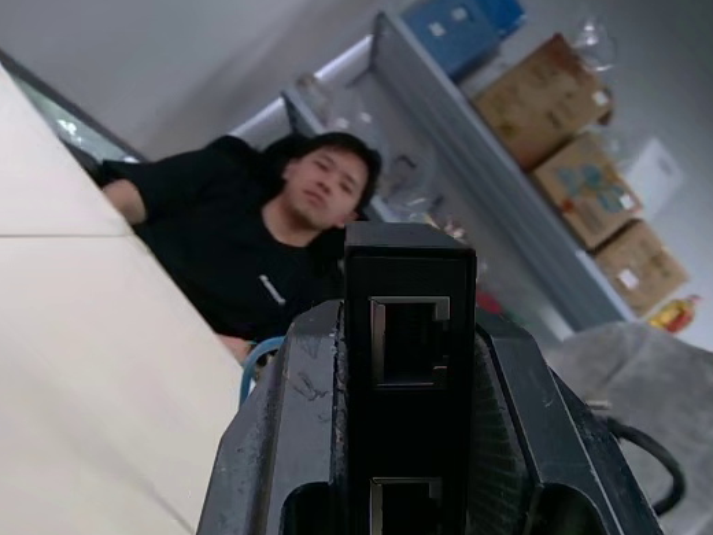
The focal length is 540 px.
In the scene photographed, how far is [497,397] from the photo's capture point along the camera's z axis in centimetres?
7.0

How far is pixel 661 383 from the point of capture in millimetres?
919

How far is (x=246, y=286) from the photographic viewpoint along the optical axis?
1044 millimetres

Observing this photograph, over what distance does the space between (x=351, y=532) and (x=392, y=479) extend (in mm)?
11

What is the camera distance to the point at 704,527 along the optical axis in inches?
33.80

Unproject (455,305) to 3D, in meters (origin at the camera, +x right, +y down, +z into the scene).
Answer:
(0.015, 0.006, 0.083)

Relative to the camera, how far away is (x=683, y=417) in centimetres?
89.4

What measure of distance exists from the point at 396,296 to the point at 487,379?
0.059 feet

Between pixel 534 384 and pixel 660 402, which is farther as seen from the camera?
pixel 660 402

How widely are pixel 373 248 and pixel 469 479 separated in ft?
0.126

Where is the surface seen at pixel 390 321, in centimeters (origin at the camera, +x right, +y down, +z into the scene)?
(0.5, 0.8, 8.3)

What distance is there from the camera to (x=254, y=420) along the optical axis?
68 mm

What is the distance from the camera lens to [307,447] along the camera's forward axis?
0.202 ft

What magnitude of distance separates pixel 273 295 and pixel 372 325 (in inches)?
39.48

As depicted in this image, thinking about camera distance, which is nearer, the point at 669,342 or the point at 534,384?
the point at 534,384

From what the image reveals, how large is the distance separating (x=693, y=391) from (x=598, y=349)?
0.159 meters

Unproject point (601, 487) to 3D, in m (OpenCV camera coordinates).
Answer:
(0.027, 0.024, 0.060)

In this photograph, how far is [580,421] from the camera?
0.222ft

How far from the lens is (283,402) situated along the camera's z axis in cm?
6.7

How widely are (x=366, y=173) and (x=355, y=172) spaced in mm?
34
